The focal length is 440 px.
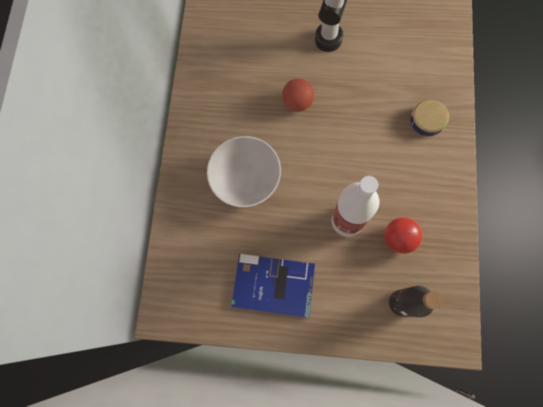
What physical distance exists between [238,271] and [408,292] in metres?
0.373

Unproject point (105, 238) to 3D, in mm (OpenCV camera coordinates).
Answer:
(-319, 67, 849)

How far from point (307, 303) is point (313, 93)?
493 mm

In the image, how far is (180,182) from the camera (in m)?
1.079

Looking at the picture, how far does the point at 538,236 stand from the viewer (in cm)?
188.6

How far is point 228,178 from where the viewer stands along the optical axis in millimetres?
1069

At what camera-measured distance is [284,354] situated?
5.673 ft

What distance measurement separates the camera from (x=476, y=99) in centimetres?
205.1

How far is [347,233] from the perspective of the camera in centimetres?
98.5

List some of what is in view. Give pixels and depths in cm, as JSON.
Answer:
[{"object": "bowl", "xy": [244, 171], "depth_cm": 107.4}, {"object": "book", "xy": [273, 285], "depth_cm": 99.5}, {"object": "bottle", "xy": [356, 207], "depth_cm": 82.0}, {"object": "can", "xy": [429, 117], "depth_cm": 105.3}]

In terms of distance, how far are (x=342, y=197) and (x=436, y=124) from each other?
367 millimetres

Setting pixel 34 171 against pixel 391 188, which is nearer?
pixel 34 171

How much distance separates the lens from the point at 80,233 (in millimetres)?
750

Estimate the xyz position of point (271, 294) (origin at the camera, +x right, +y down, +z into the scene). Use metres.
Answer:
(0.001, 0.205, 0.991)

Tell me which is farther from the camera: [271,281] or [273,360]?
[273,360]

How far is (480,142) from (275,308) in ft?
4.839

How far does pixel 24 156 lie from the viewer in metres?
0.584

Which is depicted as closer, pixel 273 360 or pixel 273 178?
pixel 273 178
